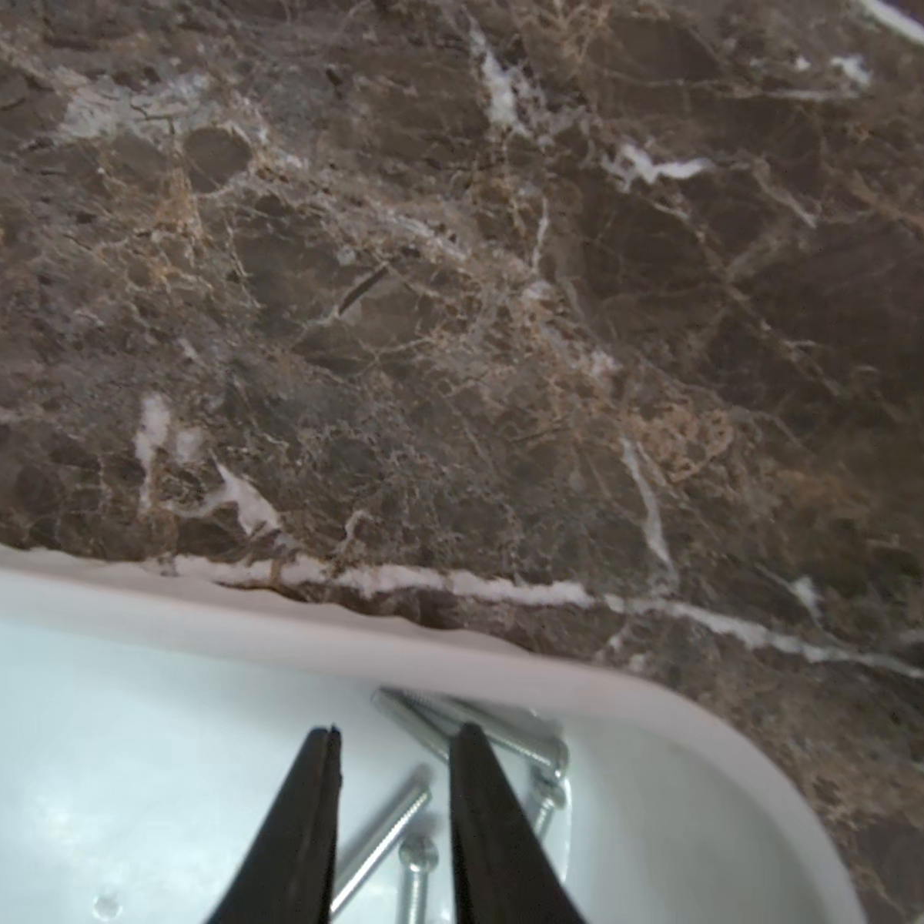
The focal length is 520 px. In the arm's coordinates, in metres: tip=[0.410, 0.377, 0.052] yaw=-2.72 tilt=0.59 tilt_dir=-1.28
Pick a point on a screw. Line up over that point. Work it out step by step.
Screw: pixel (416, 852)
Going straight down, the gripper lands at: (378, 700)
Offset right in the image ≈ 0.010 m
Offset up in the image ≈ -0.034 m
Image right, in the arm's axes = (cos(yaw), sin(yaw)) = (cos(-2.72), sin(-2.72)) = (-0.912, -0.409)
Image up, in the arm's axes = (-sin(yaw), cos(yaw)) = (0.409, -0.912)
Move = offset right × image right + offset up × image up = 0.010 × (-0.912, -0.409) + (-0.034) × (0.409, -0.912) = (-0.023, 0.027) m
Target = tip + move = (0.410, 0.377) + (-0.023, 0.027) = (0.387, 0.404) m
Length of the move = √((-0.023)² + 0.027²) = 0.035 m
Already lined up (within 0.02 m)? 0.035 ≥ 0.02, so no
